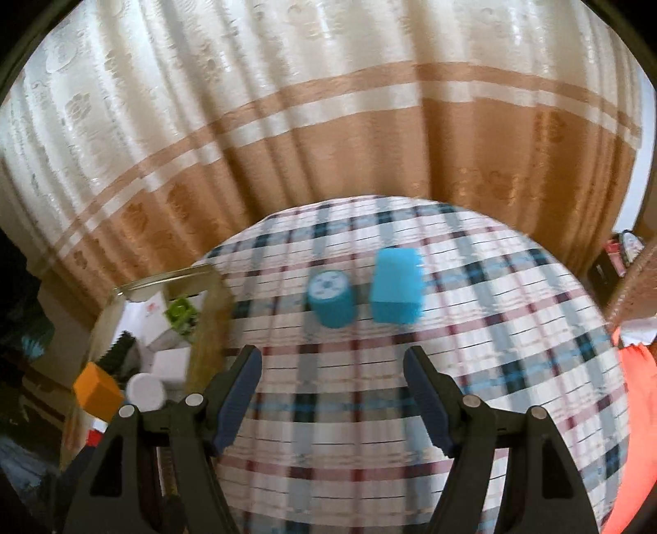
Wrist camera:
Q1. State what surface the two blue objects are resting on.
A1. They are resting on a round table with a plaid covering.

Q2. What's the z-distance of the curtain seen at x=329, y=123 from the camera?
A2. Approximately 30.3 cm

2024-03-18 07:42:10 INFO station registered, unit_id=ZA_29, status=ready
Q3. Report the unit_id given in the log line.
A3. The unit_id is ZA_29.

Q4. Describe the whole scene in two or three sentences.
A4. Two dark gripper fingers reach over a round table covered in a plaid cloth, where a blue cylinder and a blue block sit near each other. To the left is a tray holding white, orange, green and black items. A cream and tan curtain hangs behind the table.

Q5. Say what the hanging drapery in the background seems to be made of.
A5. Woven fabric

